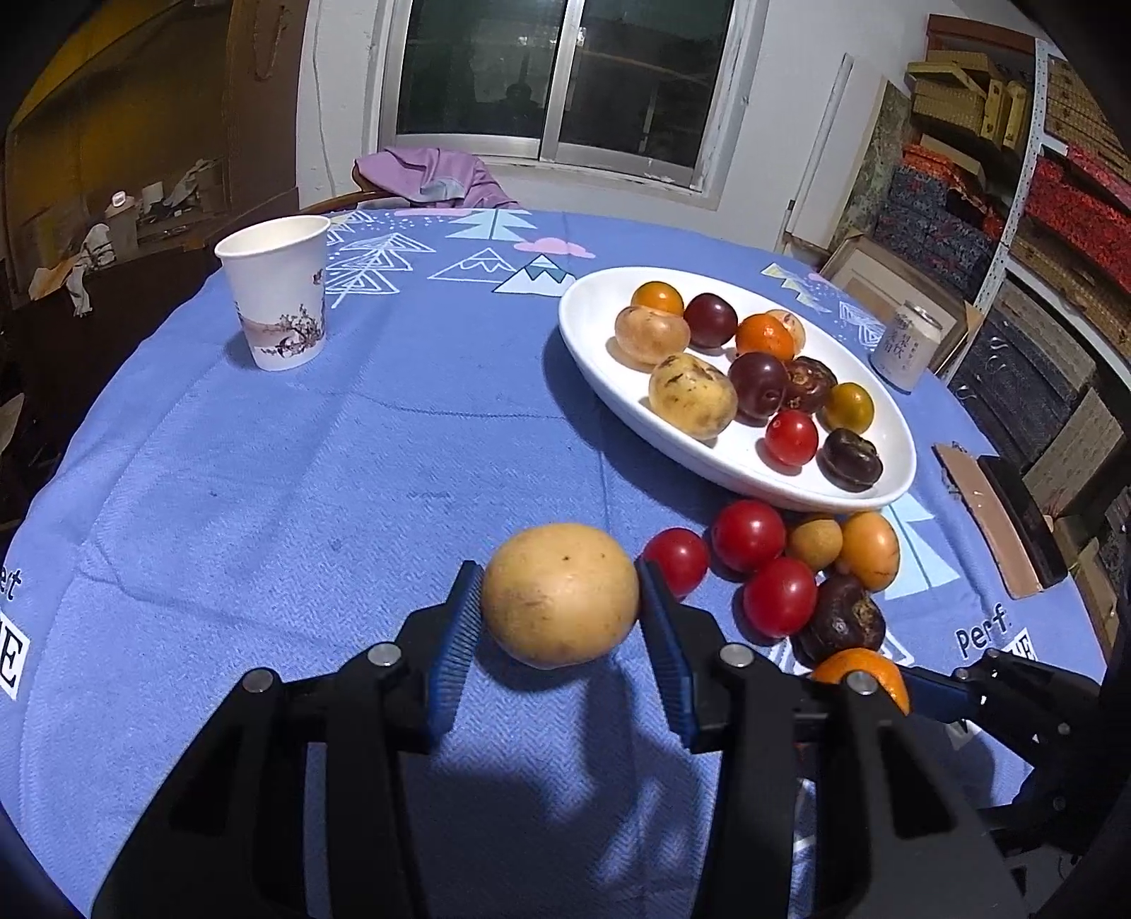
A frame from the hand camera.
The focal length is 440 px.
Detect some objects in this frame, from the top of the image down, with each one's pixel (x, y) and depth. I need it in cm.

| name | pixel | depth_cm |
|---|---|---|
| purple cloth | [437, 177] | 86.0 |
| white paper cup | [273, 269] | 17.8 |
| cardboard box | [881, 281] | 105.8 |
| orange tomato | [661, 296] | 27.8 |
| white oval plate | [588, 311] | 27.3 |
| orange tomato | [764, 332] | 26.7 |
| white can | [908, 343] | 33.4 |
| red tomato | [791, 437] | 20.4 |
| red tomato | [746, 534] | 16.4 |
| red tomato | [681, 556] | 15.2 |
| red tomato | [781, 598] | 14.3 |
| orange tomato | [836, 667] | 11.7 |

